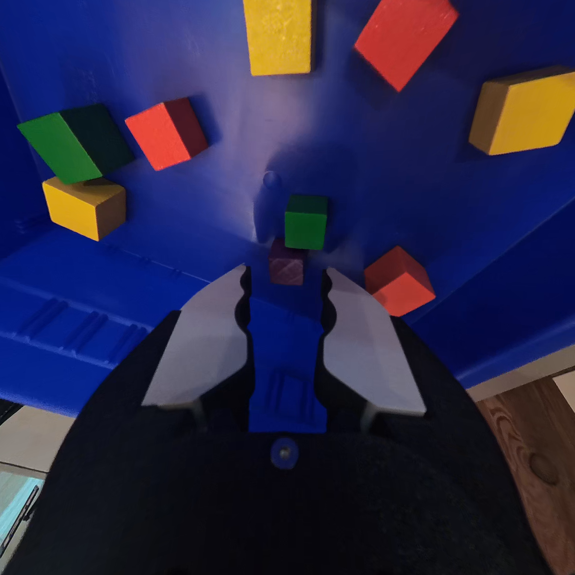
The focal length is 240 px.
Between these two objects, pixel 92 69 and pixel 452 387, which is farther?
pixel 92 69

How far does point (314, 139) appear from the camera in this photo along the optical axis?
10.9 cm

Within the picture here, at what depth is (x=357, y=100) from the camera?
9.7 cm

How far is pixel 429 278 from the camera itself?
15.1 cm

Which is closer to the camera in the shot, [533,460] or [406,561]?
[406,561]

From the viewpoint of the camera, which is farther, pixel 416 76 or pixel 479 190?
pixel 479 190

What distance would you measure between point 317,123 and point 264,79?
0.03m

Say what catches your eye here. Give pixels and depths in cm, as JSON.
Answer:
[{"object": "green cube", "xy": [305, 224], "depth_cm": 11.6}, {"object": "purple cube", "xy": [285, 270], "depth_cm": 13.8}, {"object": "blue box", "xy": [466, 236], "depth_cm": 12.9}]

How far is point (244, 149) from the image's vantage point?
4.59 inches

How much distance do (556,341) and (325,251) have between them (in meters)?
0.11

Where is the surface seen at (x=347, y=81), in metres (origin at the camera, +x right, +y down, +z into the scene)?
(0.023, -0.080, 0.094)

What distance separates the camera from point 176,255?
0.17 metres

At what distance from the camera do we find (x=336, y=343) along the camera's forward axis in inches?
3.15

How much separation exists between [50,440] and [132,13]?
507.8cm

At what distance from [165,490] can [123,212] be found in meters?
0.15

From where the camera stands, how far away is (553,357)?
0.602ft

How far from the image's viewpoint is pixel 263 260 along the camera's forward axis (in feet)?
0.53

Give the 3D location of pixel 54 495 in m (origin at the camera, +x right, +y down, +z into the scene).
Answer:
(-0.044, 0.040, 0.046)
